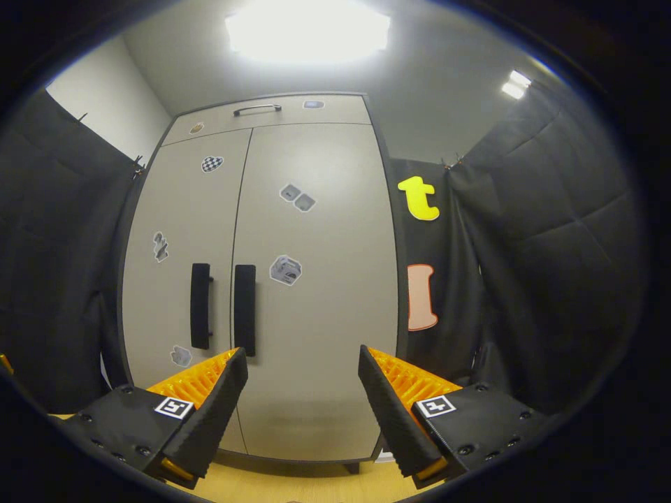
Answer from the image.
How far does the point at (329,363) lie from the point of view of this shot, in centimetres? ~29 centimetres
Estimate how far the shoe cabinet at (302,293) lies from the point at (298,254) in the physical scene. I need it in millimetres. ~65 millimetres
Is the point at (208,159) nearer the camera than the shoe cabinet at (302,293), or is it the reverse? the shoe cabinet at (302,293)
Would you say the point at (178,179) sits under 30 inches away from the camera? yes
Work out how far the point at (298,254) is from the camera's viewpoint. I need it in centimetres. ~33 centimetres
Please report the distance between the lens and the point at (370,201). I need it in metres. ~0.35 metres
